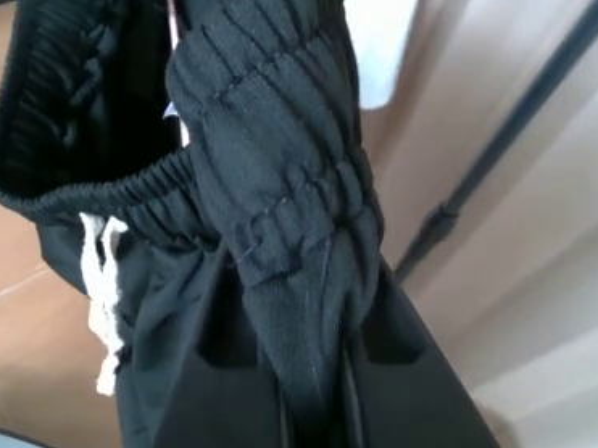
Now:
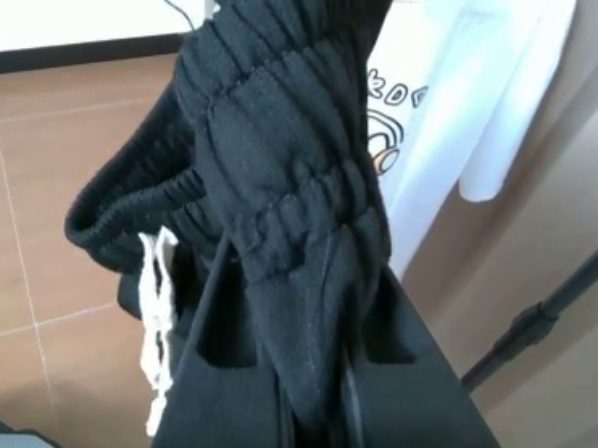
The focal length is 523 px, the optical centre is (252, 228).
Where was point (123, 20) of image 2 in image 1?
out of view
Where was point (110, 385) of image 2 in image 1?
[53, 357]
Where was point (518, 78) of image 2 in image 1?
out of view
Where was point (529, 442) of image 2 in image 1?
[453, 318]
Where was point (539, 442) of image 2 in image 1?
[462, 316]
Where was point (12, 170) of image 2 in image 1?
out of view
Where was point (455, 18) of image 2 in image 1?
out of view
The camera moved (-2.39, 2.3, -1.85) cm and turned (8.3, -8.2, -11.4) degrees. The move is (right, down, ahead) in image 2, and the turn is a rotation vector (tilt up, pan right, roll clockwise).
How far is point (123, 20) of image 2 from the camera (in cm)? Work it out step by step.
Same point in image 1: out of view, so can't triangulate
Depth ≈ 197.8 cm
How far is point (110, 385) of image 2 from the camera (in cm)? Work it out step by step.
Same point in image 1: (53, 357)
Lens distortion: small
Corrected for the turn = (53, 357) rotated by (-8.3, 8.2, 11.4) degrees = (100, 397)
Parallax in y = 397 - 385 = 12 px
Pixels from centre = 397 - 228 = 169 px
Depth = (focal length × move down - pixels from centre × move ahead) / parallax = (523 × 2.3 - 169 × (-1.85)) / 12 = (1202.9 - (-312.65)) / 12 = 1515.55 / 12 = 126.3 cm
